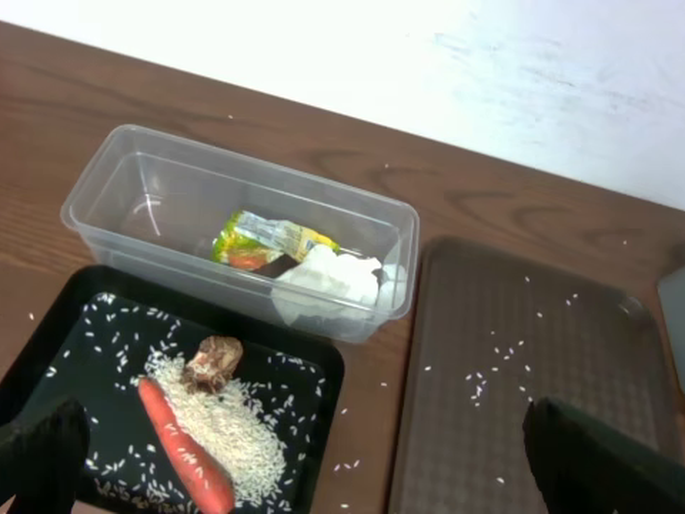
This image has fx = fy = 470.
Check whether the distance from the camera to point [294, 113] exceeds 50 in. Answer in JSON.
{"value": false}
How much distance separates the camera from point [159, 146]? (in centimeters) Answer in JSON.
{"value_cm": 46.7}
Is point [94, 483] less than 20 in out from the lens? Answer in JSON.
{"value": true}
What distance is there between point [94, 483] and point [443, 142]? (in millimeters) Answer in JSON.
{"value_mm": 596}
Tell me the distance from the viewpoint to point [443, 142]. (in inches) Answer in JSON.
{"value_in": 27.2}
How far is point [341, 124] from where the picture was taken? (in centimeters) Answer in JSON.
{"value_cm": 66.4}
